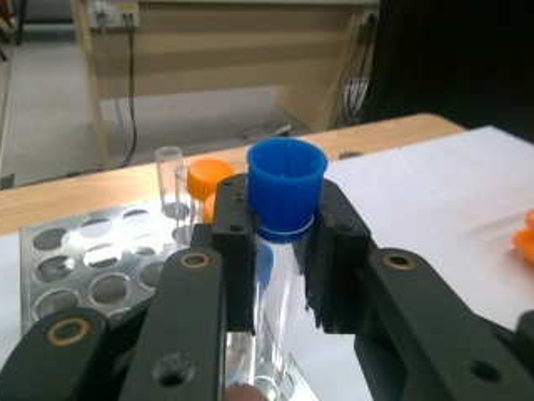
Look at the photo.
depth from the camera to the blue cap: ~0.087 m.
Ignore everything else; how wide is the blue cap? ~0.018 m.
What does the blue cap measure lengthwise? ~0.027 m.
